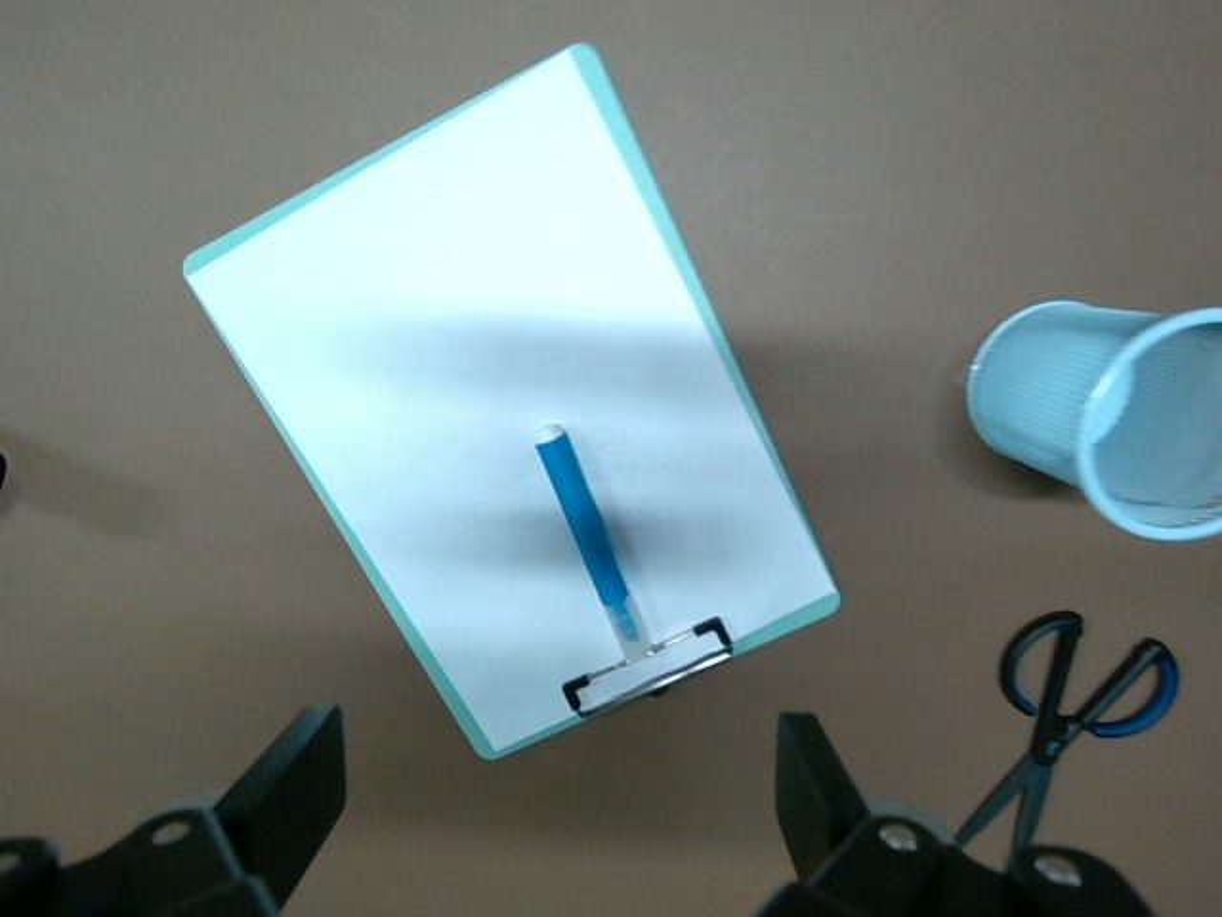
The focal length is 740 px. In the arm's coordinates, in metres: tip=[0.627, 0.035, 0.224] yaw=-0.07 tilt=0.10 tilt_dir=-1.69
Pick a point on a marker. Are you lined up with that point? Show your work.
Marker: at (587, 526)
Spot straight below the gripper: (592, 484)
Offset right in the picture: about -0.003 m
Offset up in the picture: about -0.019 m
Picture right, in the arm's axes = (cos(yaw), sin(yaw)) = (cos(-0.07), sin(-0.07)) = (0.998, -0.070)
Picture up, in the arm's axes = (-sin(yaw), cos(yaw)) = (0.070, 0.998)
Move = offset right * picture right + offset up * picture up = -0.003 * (0.998, -0.070) + (-0.019) * (0.070, 0.998) = (-0.004, -0.019) m
Goal = tip + move = (0.627, 0.035) + (-0.004, -0.019) = (0.623, 0.016) m
Length of the move = sqrt((-0.004)^2 + (-0.019)^2) = 0.019 m
Lined up (within 0.02 m)? 0.019 < 0.02, so yes
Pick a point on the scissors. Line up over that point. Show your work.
Scissors: at (1058, 726)
Spot straight below the gripper: (592, 484)
Offset right in the picture: about 0.260 m
Offset up in the picture: about -0.145 m
Picture right, in the arm's axes = (cos(yaw), sin(yaw)) = (cos(-0.07), sin(-0.07)) = (0.998, -0.070)
Picture up, in the arm's axes = (-sin(yaw), cos(yaw)) = (0.070, 0.998)
Move = offset right * picture right + offset up * picture up = 0.260 * (0.998, -0.070) + (-0.145) * (0.070, 0.998) = (0.249, -0.163) m
Goal = tip + move = (0.627, 0.035) + (0.249, -0.163) = (0.876, -0.128) m
Length of the move = sqrt(0.249^2 + (-0.163)^2) = 0.298 m
Lined up to begin with (within 0.02 m)? 0.298 >= 0.02, so no
